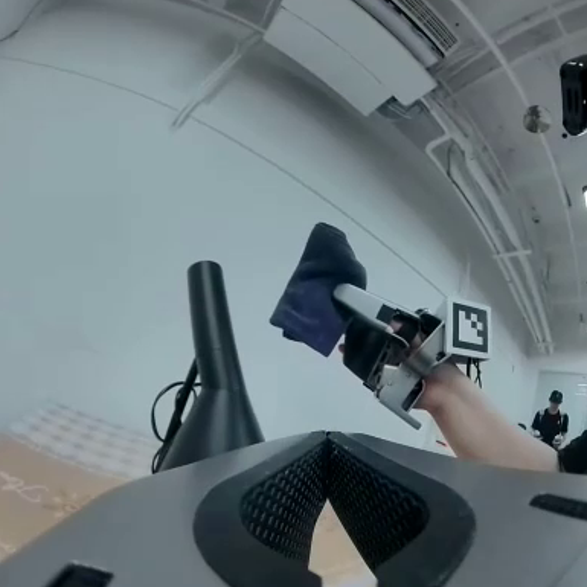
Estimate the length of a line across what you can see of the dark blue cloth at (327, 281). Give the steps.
Actual span: about 13.3 cm
Edge pixels: (299, 340), (347, 241)
Apparent span = sqrt((347 - 299)^2 + (340 - 241)^2) = 110 px
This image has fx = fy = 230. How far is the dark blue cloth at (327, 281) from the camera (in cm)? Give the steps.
Depth = focal length * actual span / apparent span = 230 * 13.3 / 110 = 27.8 cm
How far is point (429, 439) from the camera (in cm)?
178.6
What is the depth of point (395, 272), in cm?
161.7
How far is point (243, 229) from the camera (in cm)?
103.3
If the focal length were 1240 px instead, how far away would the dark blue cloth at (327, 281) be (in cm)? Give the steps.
Depth = focal length * actual span / apparent span = 1240 * 13.3 / 110 = 149.9 cm
